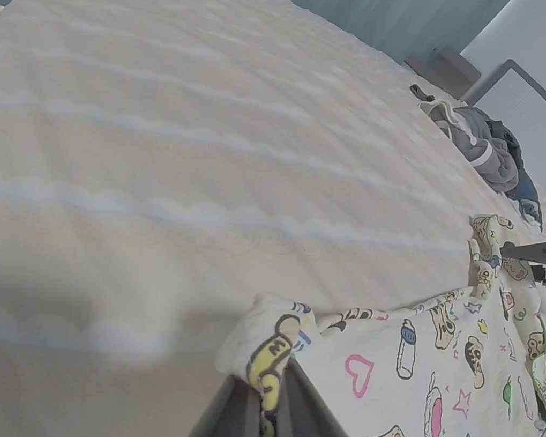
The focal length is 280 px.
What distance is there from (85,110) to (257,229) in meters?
0.15

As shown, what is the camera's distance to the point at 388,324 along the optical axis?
0.559 feet

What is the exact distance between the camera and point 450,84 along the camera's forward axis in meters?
1.53

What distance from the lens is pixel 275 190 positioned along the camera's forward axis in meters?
0.21

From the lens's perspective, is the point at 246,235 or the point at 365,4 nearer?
the point at 246,235

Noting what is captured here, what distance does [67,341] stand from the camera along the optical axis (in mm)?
98

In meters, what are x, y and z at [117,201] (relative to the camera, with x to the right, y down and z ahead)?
(-0.090, -0.009, 0.147)

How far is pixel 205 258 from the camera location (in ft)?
0.51

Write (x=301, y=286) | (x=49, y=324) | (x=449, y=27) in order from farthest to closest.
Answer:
(x=449, y=27) > (x=301, y=286) > (x=49, y=324)

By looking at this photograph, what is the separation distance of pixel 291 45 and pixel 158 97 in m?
0.34

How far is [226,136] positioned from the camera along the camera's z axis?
224 mm

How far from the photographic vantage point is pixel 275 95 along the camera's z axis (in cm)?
30.3

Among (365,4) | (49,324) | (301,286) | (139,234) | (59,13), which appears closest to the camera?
(49,324)

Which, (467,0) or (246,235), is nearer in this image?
(246,235)

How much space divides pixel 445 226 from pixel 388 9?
137.8 cm

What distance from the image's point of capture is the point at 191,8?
0.36m

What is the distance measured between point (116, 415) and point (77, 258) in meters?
0.08

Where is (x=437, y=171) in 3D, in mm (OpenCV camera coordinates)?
(285, -79, 435)

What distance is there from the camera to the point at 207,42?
311 mm

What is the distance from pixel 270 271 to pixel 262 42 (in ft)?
1.26

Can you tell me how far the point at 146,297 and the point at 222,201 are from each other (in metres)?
0.08

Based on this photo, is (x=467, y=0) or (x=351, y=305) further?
(x=467, y=0)

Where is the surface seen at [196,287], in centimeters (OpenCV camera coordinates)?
(-4.1, 3.7, 14.3)
